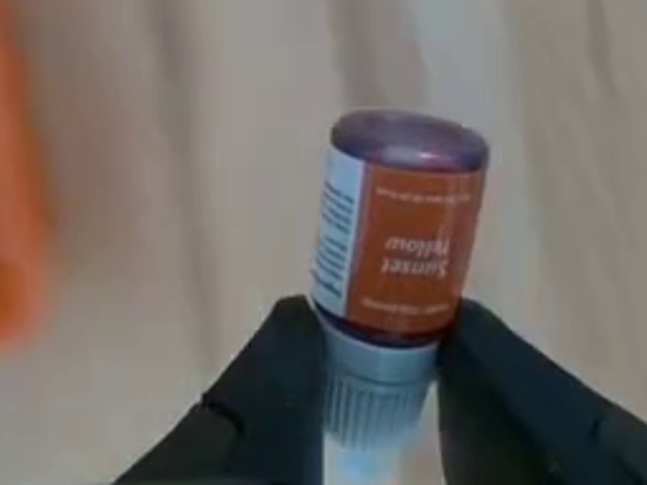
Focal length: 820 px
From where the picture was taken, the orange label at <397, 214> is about 9 cm away.
